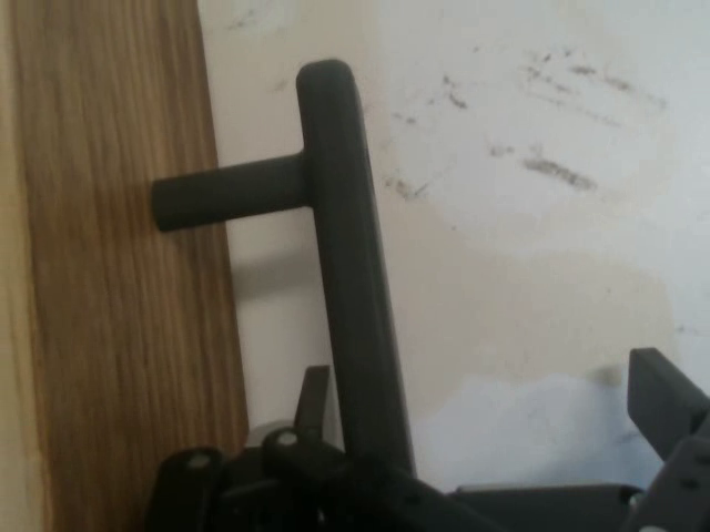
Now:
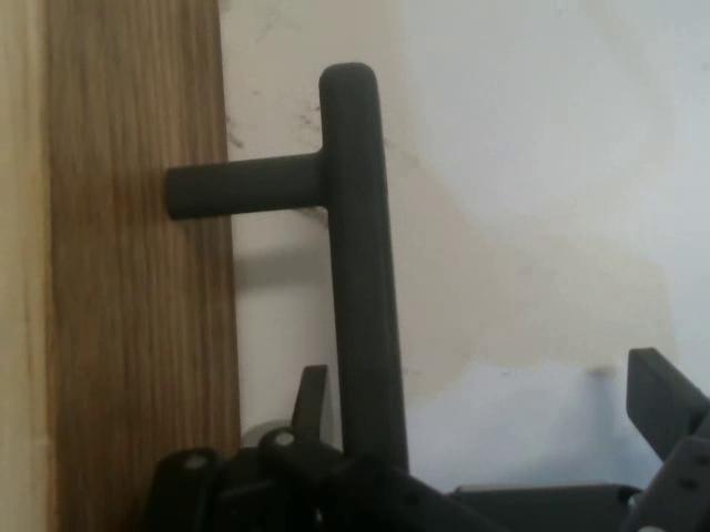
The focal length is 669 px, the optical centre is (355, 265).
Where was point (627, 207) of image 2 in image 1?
out of view
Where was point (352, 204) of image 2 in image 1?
moved
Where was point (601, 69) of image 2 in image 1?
out of view
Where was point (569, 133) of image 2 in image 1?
out of view
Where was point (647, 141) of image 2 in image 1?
out of view
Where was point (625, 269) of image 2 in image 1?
out of view
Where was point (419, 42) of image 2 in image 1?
out of view
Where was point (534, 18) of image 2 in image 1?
out of view
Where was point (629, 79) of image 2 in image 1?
out of view
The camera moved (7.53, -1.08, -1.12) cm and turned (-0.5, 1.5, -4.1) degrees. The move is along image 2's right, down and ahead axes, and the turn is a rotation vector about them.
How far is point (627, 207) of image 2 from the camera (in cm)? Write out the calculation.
Same point in image 1: out of view, so can't triangulate
Depth ≈ 21.5 cm
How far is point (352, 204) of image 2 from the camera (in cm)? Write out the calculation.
Same point in image 1: it moved, so can't triangulate
Depth ≈ 15.6 cm
